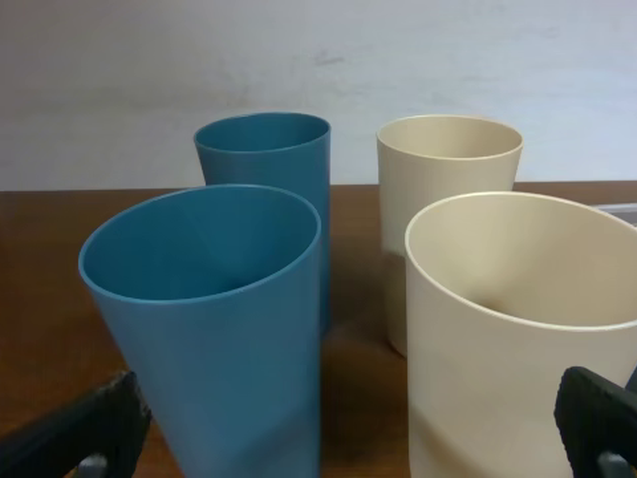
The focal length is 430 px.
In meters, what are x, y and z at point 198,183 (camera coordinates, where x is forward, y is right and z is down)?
(0.652, -0.175, -0.081)

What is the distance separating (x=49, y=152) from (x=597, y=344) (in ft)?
2.376

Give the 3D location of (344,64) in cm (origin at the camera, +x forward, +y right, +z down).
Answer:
(54.7, 3.4, -22.2)

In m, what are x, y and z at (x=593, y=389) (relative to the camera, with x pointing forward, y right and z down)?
(0.078, 0.053, 0.029)

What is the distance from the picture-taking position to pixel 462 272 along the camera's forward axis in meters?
0.199

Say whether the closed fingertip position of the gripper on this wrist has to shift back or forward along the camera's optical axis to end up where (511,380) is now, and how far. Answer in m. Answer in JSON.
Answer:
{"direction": "forward", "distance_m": 0.027}

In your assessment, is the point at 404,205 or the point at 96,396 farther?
the point at 404,205

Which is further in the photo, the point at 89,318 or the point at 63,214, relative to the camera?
the point at 63,214

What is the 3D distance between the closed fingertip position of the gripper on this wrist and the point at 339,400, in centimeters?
21.8

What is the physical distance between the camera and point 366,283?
1.360ft

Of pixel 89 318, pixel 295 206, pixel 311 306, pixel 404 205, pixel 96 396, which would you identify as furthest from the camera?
pixel 89 318

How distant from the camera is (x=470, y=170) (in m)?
0.222

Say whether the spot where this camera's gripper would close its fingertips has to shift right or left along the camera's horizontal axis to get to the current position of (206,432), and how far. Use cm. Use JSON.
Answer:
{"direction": "left", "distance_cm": 4.9}

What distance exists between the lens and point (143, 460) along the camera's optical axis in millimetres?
272

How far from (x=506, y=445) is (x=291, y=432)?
3.54 inches

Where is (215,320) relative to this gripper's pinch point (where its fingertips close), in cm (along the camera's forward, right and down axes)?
(4.2, -3.9, -0.9)

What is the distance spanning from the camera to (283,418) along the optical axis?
0.176 m

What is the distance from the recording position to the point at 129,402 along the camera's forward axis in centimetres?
9.2

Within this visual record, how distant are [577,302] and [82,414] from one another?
17.9 centimetres

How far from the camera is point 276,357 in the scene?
15.6 cm

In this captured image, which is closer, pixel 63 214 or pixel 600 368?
pixel 600 368

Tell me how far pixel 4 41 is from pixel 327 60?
1.345 feet

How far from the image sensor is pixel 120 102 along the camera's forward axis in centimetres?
60.2

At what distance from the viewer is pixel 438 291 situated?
0.421ft

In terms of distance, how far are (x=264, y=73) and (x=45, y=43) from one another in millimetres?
278

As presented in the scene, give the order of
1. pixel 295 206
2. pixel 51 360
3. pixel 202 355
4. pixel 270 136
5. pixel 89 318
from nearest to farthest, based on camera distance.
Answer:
pixel 202 355, pixel 295 206, pixel 270 136, pixel 51 360, pixel 89 318
